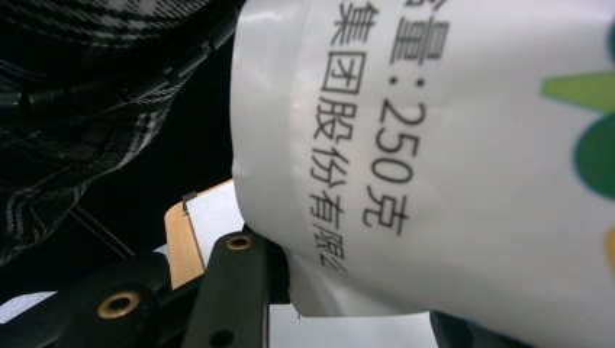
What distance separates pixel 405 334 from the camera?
188mm

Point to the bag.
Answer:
(437, 145)

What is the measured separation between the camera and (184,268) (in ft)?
1.08

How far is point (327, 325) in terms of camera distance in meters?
0.20

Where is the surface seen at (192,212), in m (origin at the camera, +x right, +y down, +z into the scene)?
(-0.143, 0.048, 0.392)

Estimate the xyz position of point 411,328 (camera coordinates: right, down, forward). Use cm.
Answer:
(6.3, 9.4, 18.9)

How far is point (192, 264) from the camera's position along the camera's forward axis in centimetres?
33.0

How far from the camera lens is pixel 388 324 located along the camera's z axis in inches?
7.70

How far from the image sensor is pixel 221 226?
0.35 metres

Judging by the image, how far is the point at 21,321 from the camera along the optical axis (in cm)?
34.1

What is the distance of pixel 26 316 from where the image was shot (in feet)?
1.13

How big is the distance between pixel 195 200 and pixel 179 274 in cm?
10.9
